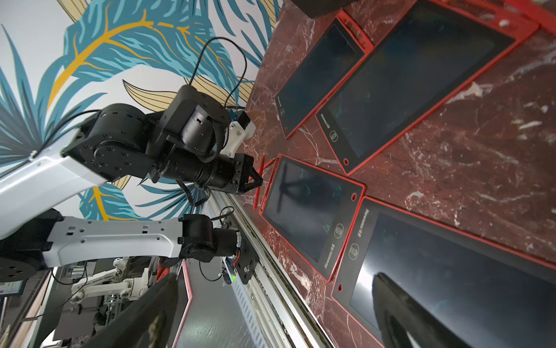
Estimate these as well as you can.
Question: How far are the pincers' tips from the red-framed dark-screened writing tablet at (311,199), in cm?
Answer: Right now, the red-framed dark-screened writing tablet at (311,199) is 26.0 cm from the gripper tips.

